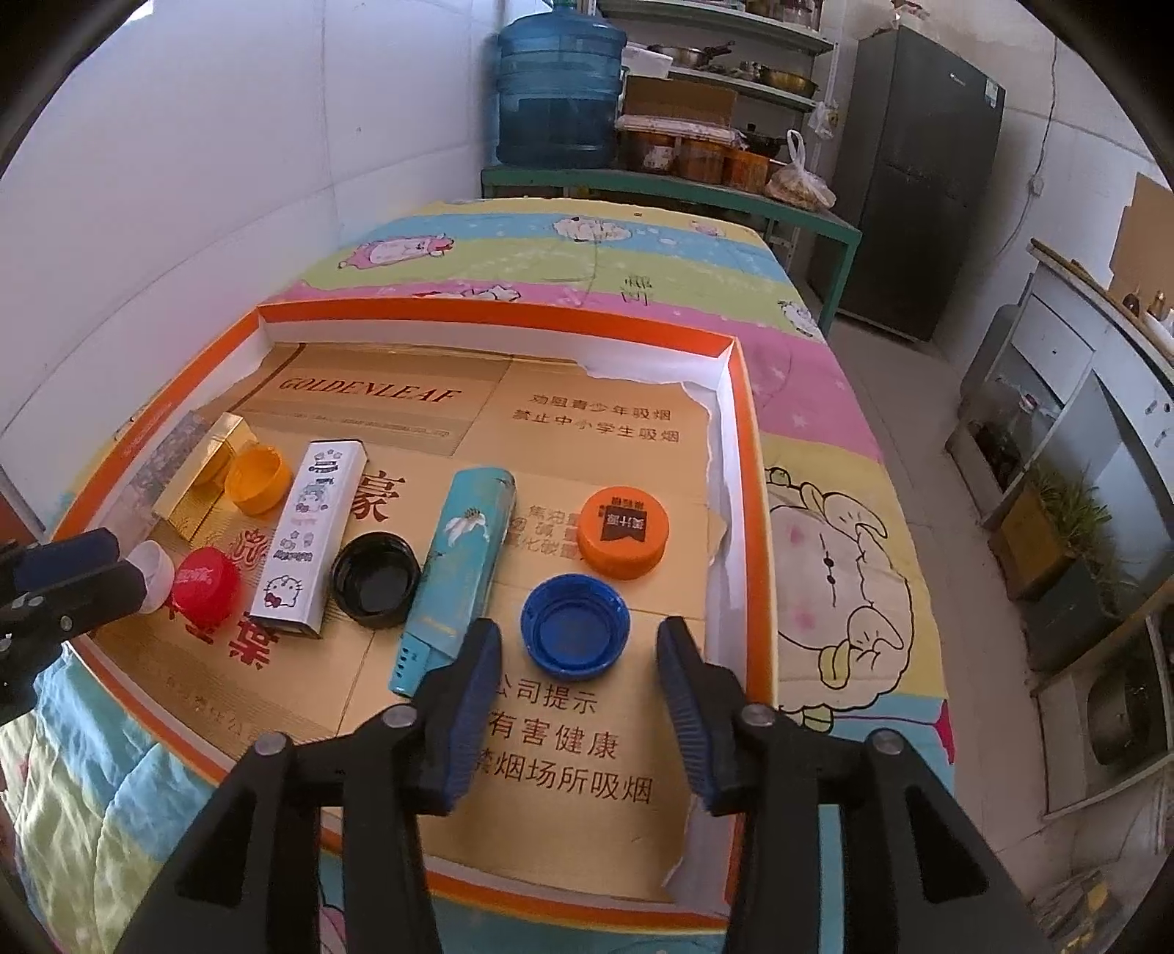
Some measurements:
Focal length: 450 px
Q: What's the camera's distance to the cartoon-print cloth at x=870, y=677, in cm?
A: That's 12.8 cm.
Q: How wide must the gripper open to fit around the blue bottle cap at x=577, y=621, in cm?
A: Probably around 3.1 cm.
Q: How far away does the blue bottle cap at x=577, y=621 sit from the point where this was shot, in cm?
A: 12.9 cm.
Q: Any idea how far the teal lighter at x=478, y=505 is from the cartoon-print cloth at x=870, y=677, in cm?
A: Approximately 15.0 cm.
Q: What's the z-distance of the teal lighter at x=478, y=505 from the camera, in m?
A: Close to 0.146 m.
